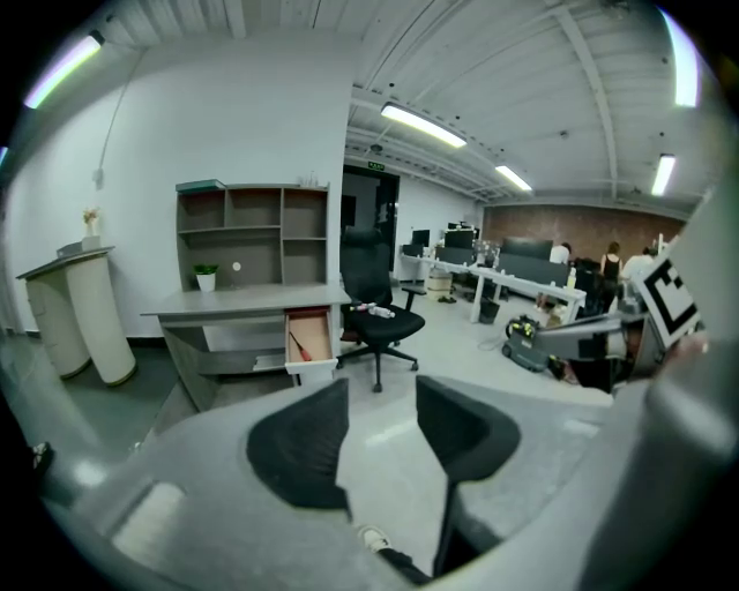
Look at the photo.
How far into the scene is the screwdriver at pixel (303, 351), counting from the camera? 27.3 inches.
So how far away from us is the spot at pixel (333, 217) in this picture? 41.3 inches.
Camera distance of the spot at pixel (268, 230)? 36.0 inches.
Tell me the distance from the viewpoint to the spot at pixel (327, 269). 39.8 inches.
Tell me: the spot at pixel (311, 298) or the spot at pixel (419, 248), which is nearer the camera? The spot at pixel (311, 298).
